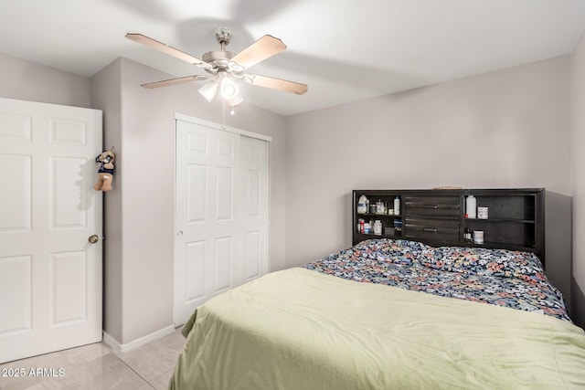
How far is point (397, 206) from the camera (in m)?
3.05
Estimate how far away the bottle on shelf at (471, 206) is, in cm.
264.1
